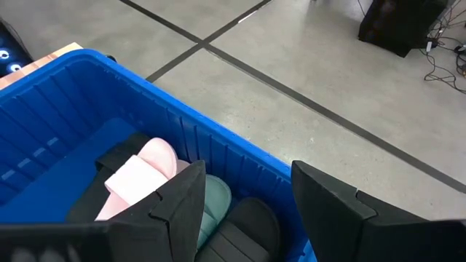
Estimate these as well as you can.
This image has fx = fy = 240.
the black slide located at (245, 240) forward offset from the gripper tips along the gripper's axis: 7 in.
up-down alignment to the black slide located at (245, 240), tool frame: Down by 9 in.
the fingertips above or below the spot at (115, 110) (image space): Below.
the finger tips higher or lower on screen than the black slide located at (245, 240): Higher.
